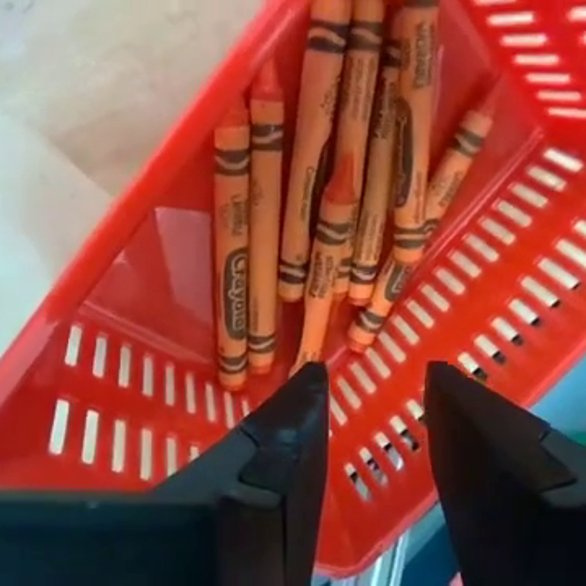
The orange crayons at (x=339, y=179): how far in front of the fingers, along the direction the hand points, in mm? Roughly 50 millimeters.
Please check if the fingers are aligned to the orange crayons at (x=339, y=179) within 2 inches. yep
